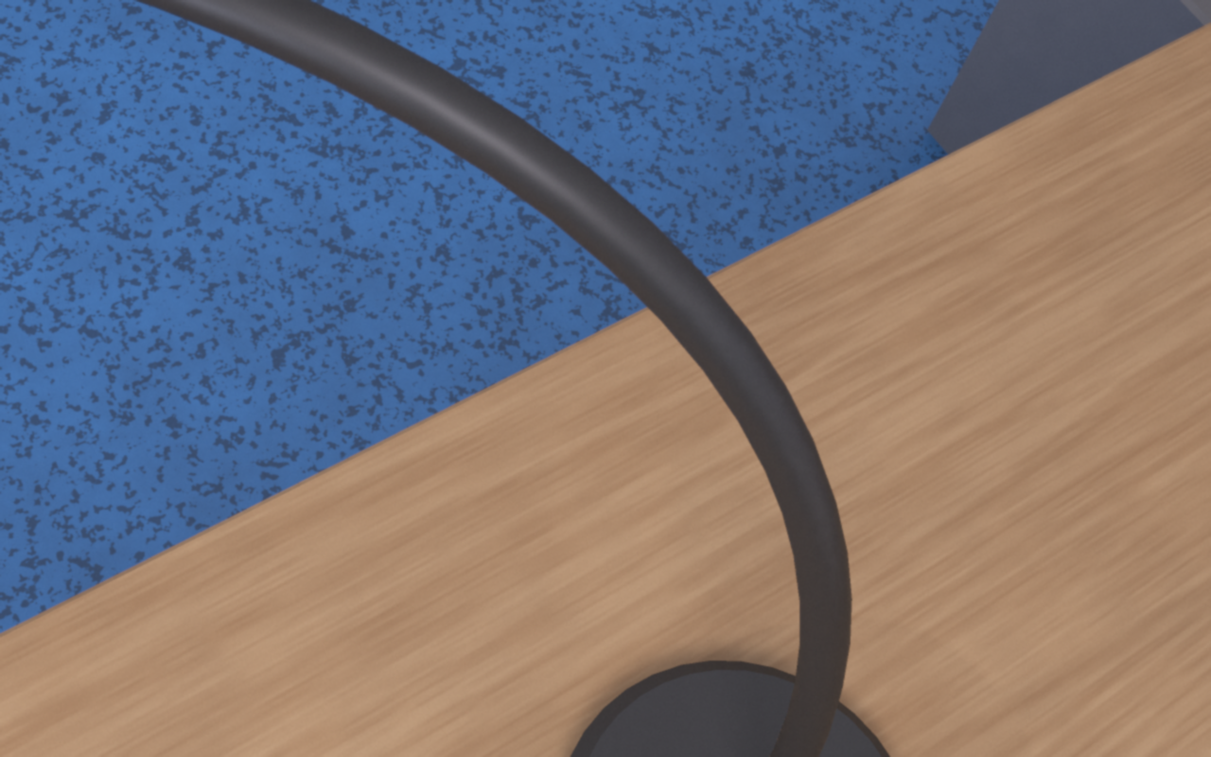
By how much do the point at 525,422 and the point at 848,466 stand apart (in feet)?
0.36

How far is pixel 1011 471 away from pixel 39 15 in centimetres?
107.2

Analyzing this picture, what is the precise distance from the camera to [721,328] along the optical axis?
0.33 meters

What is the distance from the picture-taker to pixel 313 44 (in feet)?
1.01

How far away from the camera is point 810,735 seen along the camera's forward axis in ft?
1.45

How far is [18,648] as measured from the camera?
52.9 cm

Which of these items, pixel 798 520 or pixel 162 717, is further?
pixel 162 717

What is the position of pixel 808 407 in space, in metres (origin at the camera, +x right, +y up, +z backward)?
(0.070, -0.010, -0.624)

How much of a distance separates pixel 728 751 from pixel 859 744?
0.135 feet

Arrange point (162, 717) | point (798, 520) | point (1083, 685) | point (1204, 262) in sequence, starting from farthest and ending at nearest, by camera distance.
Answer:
1. point (1204, 262)
2. point (1083, 685)
3. point (162, 717)
4. point (798, 520)

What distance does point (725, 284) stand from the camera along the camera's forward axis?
64.3 cm

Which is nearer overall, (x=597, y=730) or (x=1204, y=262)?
(x=597, y=730)

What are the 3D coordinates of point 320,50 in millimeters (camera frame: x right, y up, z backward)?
(-49, 56, -308)

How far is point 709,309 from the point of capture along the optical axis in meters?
0.33

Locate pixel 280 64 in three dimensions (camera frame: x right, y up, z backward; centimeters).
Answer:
(-26.6, 25.6, -147.6)

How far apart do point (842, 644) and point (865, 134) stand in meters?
1.20

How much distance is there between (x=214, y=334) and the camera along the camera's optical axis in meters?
1.34

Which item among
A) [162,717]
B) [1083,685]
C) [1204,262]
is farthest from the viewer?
[1204,262]

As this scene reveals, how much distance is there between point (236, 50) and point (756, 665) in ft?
3.43

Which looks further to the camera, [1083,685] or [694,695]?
[1083,685]

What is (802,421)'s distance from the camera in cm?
35.1

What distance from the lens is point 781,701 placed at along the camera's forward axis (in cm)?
54.7

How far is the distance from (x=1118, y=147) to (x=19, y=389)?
85.1 centimetres
